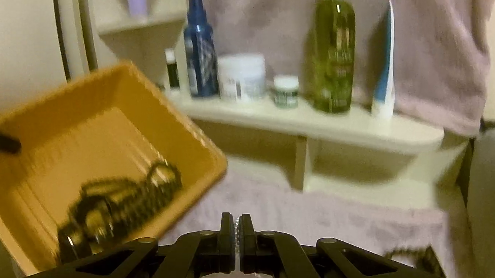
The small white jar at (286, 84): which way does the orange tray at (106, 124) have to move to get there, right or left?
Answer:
right
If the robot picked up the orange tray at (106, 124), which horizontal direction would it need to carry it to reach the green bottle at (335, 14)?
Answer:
right
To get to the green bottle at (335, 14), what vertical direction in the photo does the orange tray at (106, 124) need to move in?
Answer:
up
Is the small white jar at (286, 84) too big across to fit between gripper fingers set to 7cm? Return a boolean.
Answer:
False
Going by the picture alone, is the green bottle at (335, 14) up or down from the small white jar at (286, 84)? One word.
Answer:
up
